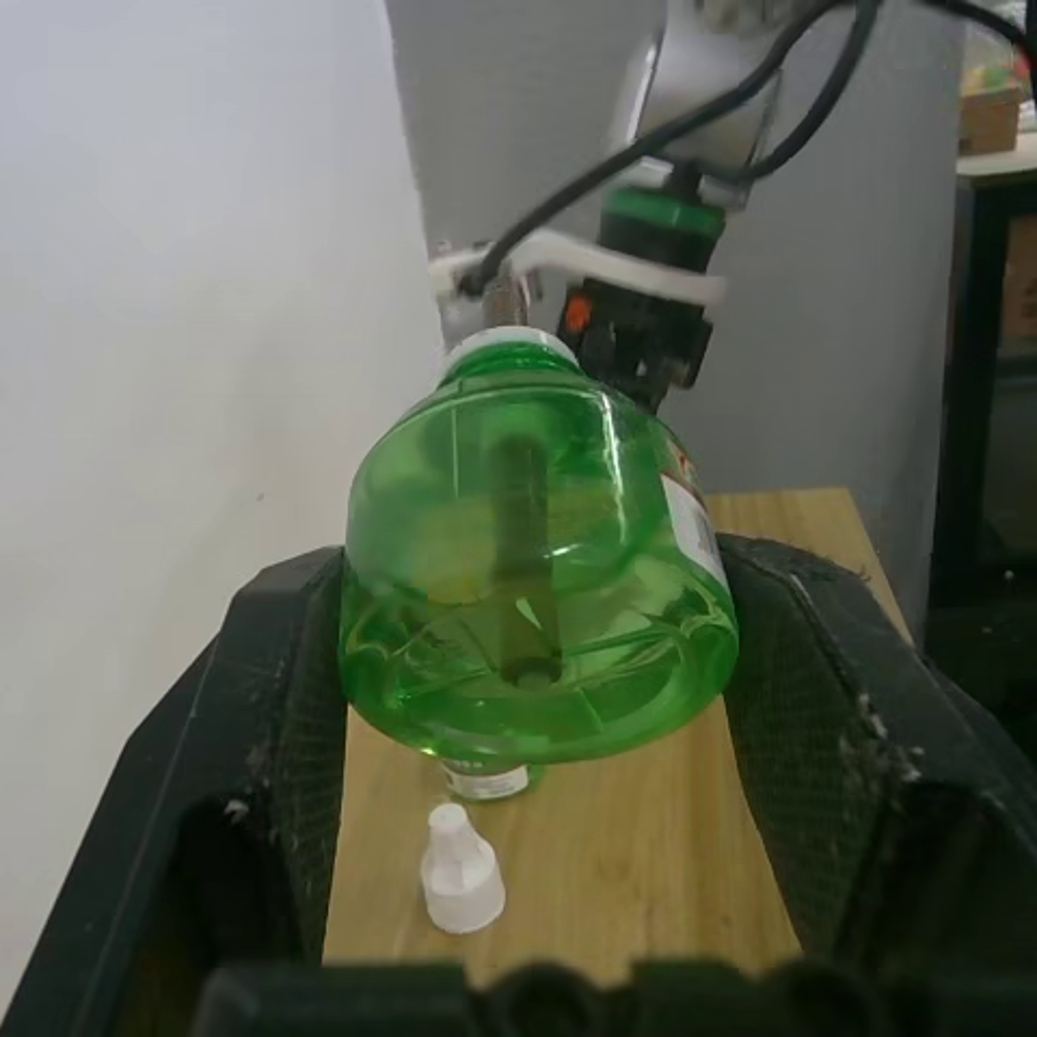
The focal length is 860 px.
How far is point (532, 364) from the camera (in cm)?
10.5
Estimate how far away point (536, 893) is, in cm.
30.9
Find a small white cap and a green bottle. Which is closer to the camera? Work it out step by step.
Small white cap: pixel (465, 891), depth ≈ 28.9 cm
Green bottle: pixel (536, 603), depth ≈ 8.2 cm
Depths: 8.2 < 28.9
Answer: green bottle
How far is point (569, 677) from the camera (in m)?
0.088
